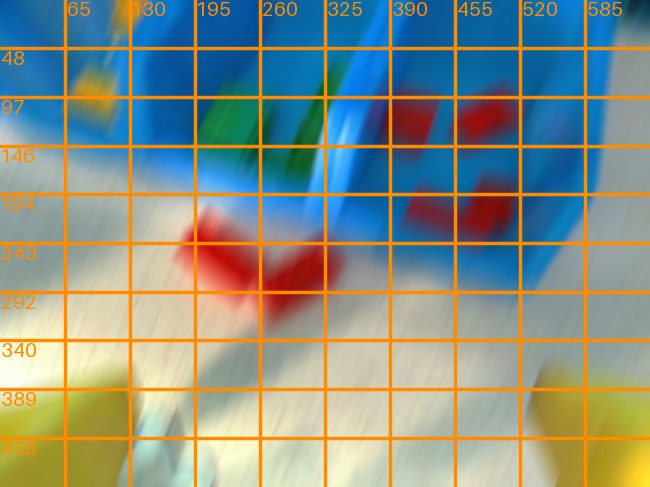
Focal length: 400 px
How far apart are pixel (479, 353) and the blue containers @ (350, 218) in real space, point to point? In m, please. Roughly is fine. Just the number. 0.14
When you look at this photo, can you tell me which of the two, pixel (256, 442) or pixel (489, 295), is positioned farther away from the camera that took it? pixel (489, 295)
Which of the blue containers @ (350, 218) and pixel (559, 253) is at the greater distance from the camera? pixel (559, 253)
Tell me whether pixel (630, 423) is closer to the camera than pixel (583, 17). Yep
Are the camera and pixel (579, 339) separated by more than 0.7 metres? Nope
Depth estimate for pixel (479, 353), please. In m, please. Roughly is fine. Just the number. 0.30
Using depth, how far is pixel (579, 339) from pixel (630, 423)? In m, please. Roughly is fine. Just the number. 0.28
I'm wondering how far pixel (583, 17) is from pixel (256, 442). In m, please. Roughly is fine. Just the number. 0.40
